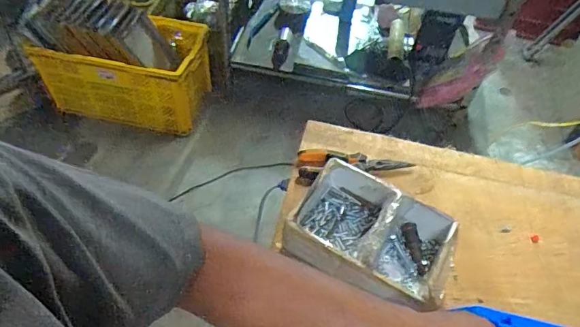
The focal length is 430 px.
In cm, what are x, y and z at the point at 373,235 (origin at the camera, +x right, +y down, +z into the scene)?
(11.5, 9.9, 60.0)

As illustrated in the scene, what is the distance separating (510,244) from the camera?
708 mm

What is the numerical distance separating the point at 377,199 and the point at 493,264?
206mm

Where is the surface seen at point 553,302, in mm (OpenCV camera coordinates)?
(390, 205, 642)

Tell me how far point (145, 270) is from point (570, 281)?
64.1 cm

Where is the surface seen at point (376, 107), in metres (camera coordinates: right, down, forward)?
(0.360, -0.232, 1.816)

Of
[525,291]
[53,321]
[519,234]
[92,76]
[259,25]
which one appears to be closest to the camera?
[53,321]

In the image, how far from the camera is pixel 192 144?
1.828m

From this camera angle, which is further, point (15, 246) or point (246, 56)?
point (246, 56)

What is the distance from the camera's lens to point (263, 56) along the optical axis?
5.550 feet

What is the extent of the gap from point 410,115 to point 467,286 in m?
1.219

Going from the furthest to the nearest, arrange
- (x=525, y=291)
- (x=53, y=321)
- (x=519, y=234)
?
(x=519, y=234), (x=525, y=291), (x=53, y=321)

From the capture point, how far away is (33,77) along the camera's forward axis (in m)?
1.826

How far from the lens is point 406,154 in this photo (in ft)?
2.648

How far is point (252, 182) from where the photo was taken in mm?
1657

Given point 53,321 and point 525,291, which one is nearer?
point 53,321

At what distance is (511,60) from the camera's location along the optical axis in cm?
224.9

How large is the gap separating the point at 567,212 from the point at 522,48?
1.753 meters

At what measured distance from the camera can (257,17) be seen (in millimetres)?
1857

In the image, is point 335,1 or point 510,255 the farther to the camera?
point 335,1

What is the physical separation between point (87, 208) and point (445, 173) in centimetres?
64.1

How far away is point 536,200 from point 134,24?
5.019ft

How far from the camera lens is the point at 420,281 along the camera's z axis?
2.119 feet
